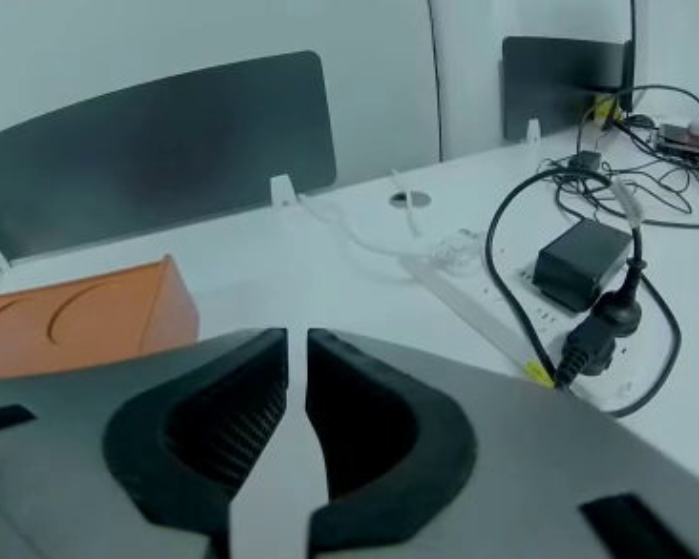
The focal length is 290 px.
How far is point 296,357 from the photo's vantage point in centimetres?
25.3

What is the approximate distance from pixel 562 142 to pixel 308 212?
0.668 m

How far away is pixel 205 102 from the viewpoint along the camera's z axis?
1.136 ft

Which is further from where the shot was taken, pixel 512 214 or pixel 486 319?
pixel 512 214

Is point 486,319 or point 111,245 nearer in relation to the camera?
point 486,319

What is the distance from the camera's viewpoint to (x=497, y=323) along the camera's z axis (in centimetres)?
22.8

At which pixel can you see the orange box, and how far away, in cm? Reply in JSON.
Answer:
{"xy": [56, 323], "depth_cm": 18.0}

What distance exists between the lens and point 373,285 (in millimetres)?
319

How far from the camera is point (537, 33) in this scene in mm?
524

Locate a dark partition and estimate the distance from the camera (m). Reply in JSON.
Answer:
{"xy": [142, 159], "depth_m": 0.359}

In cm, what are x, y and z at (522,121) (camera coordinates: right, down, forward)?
(43.3, -34.6, 58.9)

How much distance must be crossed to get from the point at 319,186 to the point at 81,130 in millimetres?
427

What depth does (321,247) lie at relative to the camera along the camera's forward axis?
0.387 metres

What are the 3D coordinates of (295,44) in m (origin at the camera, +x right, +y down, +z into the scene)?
(-0.116, -0.560, 0.536)

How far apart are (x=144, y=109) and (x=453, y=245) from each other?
46.8 cm

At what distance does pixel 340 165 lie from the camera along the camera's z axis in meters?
0.759

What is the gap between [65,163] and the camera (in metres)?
0.309

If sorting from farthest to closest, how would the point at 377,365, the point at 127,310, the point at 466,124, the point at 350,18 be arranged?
the point at 466,124 > the point at 350,18 > the point at 127,310 > the point at 377,365

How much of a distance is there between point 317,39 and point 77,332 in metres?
0.755
